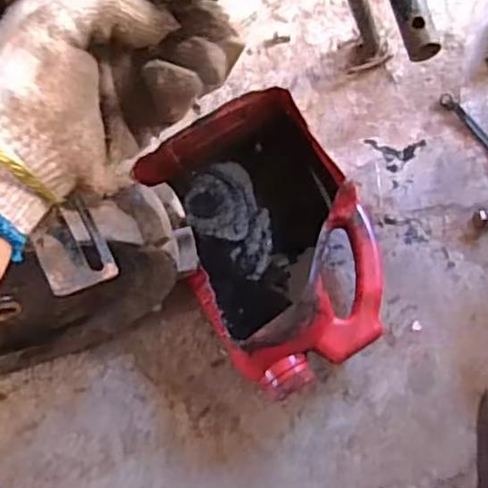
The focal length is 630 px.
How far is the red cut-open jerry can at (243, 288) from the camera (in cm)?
67.2
